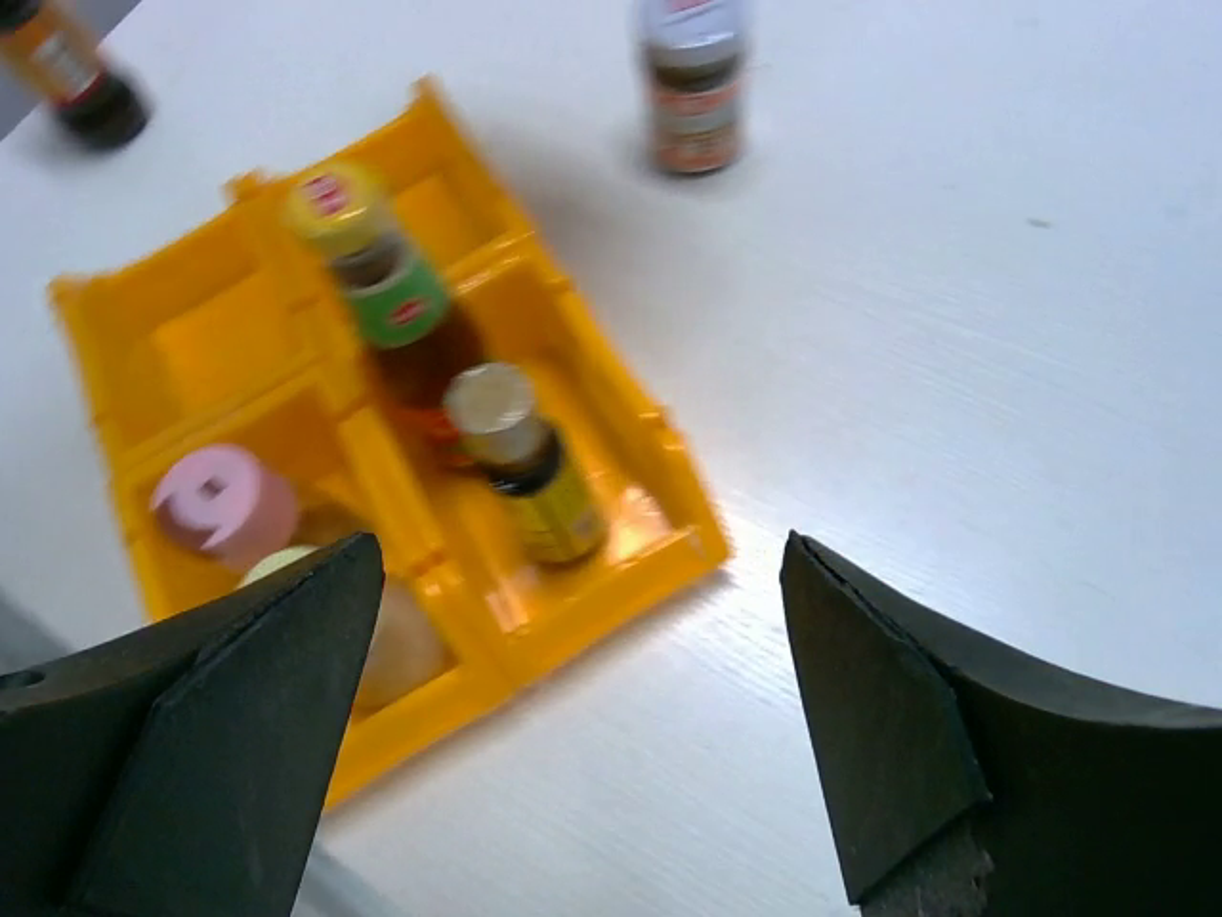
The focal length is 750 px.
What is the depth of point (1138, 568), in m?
0.352
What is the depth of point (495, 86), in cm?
52.5
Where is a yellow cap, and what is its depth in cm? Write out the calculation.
Pixel: (333, 209)
Endpoints: (305, 174), (372, 242)
Span in pixels = √((372 - 305)² + (242 - 174)²) = 95 px
True span ≈ 3.3 cm
Depth = focal length · true span / span in pixels = 750 · 3.3 / 95 = 26.1 cm
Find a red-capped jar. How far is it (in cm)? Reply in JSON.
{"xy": [694, 39], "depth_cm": 38.7}
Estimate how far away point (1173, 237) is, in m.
0.414
